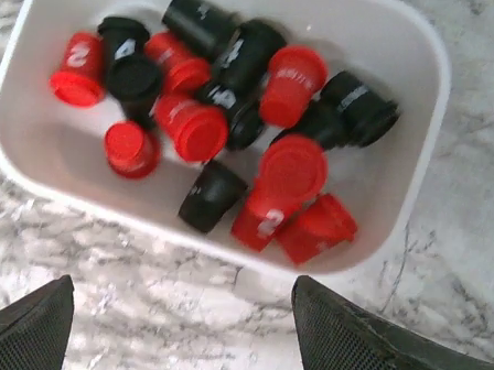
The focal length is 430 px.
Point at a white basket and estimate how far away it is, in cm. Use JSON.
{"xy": [46, 142], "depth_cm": 30.3}
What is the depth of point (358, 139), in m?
0.27
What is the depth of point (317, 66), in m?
0.26
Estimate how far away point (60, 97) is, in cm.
29.6
